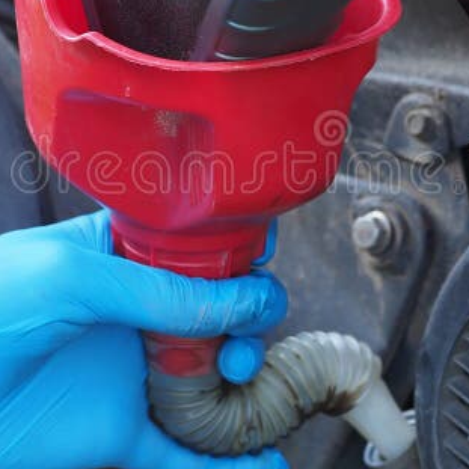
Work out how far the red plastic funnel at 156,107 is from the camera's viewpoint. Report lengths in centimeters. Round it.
72 cm
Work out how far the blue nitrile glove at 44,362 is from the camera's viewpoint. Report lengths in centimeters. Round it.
85 cm
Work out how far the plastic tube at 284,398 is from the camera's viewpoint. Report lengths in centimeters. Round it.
84 cm
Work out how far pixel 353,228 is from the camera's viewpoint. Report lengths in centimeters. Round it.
90 cm
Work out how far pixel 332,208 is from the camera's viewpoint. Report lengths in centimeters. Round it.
92 cm
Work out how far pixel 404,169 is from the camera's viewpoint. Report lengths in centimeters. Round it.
90 cm
